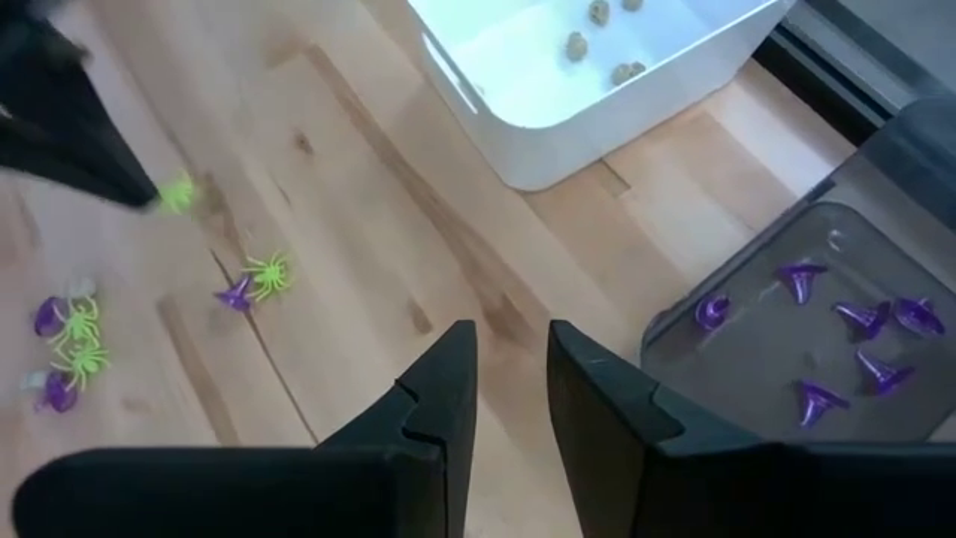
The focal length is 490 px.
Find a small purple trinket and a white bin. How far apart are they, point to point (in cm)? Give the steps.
Small purple trinket: at (822, 401), depth ≈ 24.3 cm
White bin: at (502, 94), depth ≈ 31.4 cm
Offset across the image ≈ 23.9 cm
Depth offset = 31.4 − 24.3 = 7.1 cm
Distance = √(offset across the image² + depth offset²) = √(23.9² + 7.1²) = 24.9 cm
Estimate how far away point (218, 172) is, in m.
0.314
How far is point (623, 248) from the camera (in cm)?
28.0
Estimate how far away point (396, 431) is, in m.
0.060
